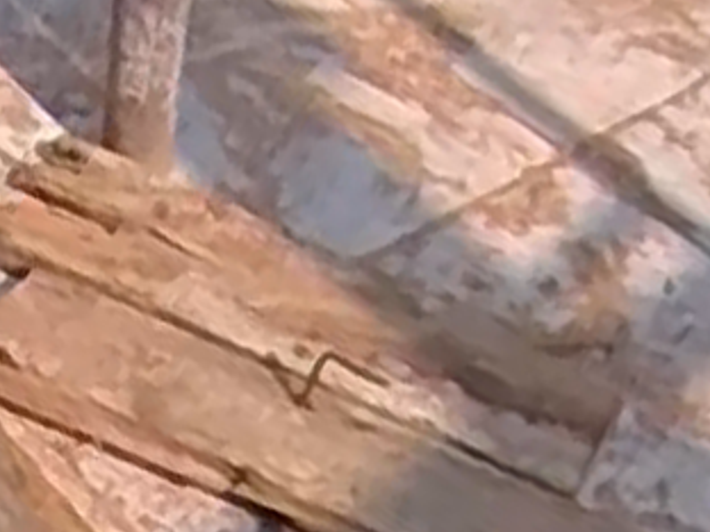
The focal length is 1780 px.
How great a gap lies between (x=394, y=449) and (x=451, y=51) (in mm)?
369

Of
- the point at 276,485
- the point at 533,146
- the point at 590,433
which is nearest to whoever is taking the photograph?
the point at 276,485

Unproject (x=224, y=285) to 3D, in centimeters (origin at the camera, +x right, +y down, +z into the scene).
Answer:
(-6.8, 1.0, 93.2)

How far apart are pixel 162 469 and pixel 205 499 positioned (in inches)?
0.96

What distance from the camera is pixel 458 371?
0.903 m

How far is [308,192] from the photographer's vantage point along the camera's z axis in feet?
3.453

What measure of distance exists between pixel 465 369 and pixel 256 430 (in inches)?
4.84

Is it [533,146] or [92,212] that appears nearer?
[92,212]

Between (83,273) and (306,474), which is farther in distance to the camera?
(83,273)

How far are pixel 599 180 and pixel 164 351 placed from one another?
0.322 meters

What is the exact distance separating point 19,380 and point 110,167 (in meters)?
0.184

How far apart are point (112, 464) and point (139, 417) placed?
0.091 feet

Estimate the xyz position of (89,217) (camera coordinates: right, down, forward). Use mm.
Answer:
(-144, -26, 961)

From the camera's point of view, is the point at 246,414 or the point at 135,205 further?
the point at 135,205

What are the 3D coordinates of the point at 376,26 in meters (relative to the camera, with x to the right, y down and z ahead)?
(0.014, -0.156, 1.161)

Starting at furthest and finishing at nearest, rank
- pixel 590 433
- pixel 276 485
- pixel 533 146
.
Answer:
pixel 533 146 > pixel 590 433 > pixel 276 485

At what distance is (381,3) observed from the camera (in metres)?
1.186

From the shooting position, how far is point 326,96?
110.7 cm

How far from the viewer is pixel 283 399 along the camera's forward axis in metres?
0.876

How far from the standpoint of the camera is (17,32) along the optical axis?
111.9cm

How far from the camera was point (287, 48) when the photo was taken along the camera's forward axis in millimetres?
1137

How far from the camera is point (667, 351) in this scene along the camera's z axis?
975 mm

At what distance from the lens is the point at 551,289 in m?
1.001
